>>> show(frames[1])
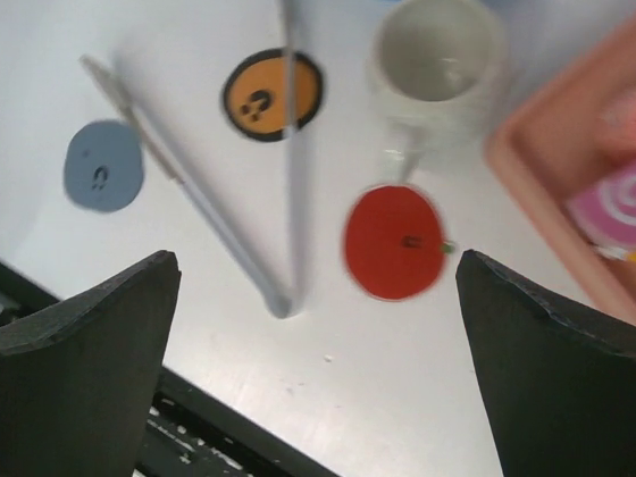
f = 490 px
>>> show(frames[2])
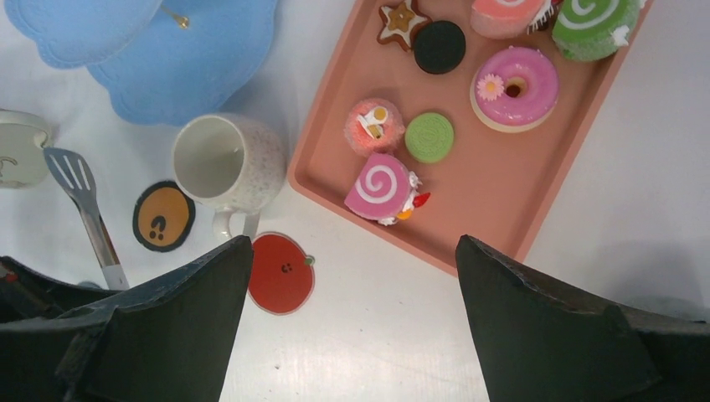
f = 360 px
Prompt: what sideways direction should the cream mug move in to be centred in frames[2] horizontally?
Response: Right.

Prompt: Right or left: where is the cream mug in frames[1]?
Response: Right.

